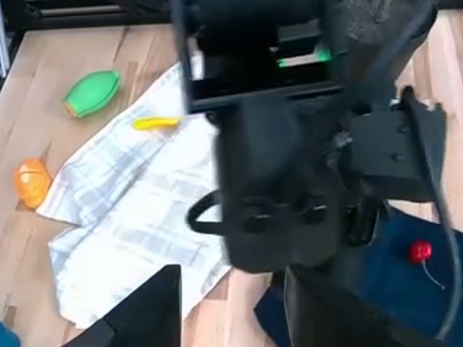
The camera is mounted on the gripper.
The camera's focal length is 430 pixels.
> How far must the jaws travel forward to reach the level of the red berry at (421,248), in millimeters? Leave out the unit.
307
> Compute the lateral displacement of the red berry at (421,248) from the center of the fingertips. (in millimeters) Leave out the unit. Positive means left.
-225
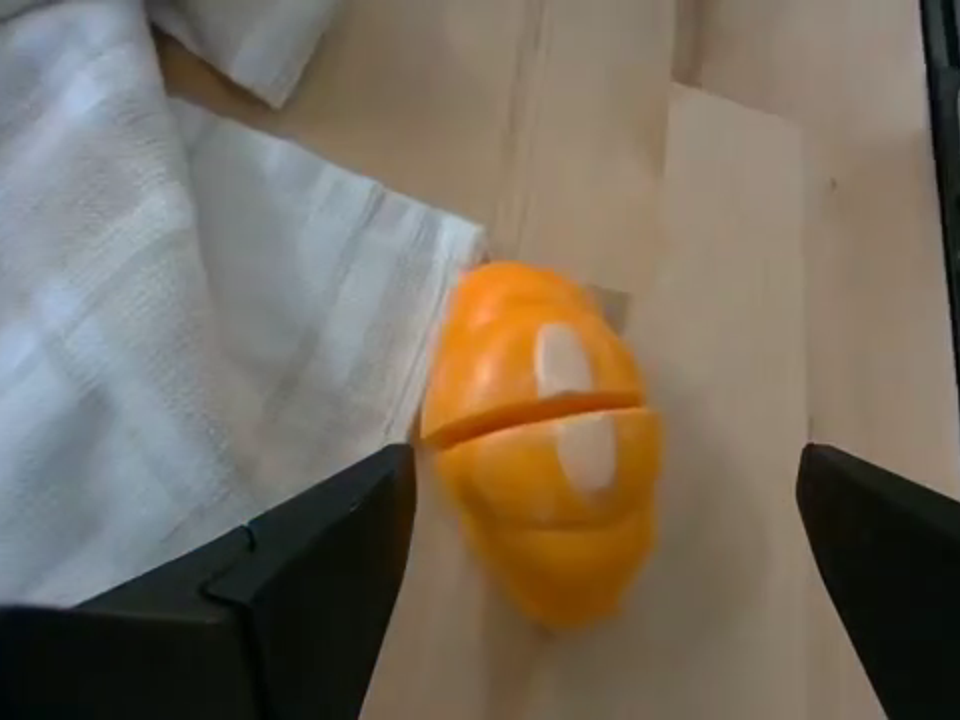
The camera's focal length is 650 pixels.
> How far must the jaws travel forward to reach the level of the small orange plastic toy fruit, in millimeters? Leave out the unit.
6
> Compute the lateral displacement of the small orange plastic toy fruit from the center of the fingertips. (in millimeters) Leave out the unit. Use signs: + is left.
14
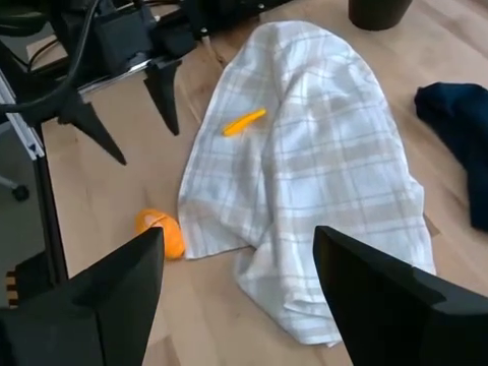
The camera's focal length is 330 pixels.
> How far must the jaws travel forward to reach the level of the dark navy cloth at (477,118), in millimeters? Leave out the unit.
280
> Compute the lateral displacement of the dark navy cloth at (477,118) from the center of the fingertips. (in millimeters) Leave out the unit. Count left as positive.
-293
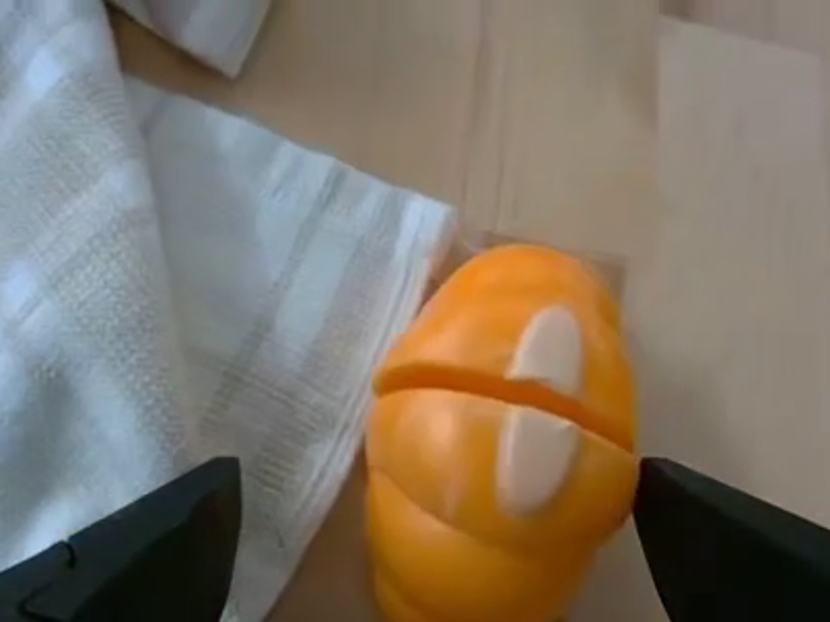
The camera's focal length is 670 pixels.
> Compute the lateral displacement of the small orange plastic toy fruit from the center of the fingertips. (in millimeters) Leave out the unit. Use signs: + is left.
-5
